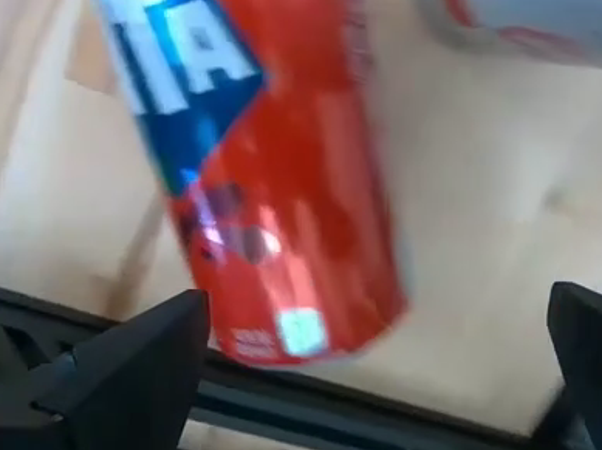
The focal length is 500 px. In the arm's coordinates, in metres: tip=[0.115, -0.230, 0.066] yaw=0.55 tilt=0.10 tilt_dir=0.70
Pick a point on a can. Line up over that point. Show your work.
Can: at (234, 14)
Spot straight below the gripper: (359, 272)
Error right in the image ≈ -0.028 m
Error up in the image ≈ 0.062 m
Image right, in the arm's axes = (cos(yaw), sin(yaw)) = (cos(0.55), sin(0.55)) = (0.853, 0.523)
Image up, in the arm's axes = (-sin(yaw), cos(yaw)) = (-0.523, 0.853)
Move = error right * image right + error up * image up = -0.028 * (0.853, 0.523) + 0.062 * (-0.523, 0.853) = (-0.056, 0.038) m
Goal = tip + move = (0.115, -0.230) + (-0.056, 0.038) = (0.059, -0.192) m
Length of the move = sqrt((-0.056)^2 + 0.038^2) = 0.068 m
Lined up before the move (within 0.02 m)? 0.068 >= 0.02, so no
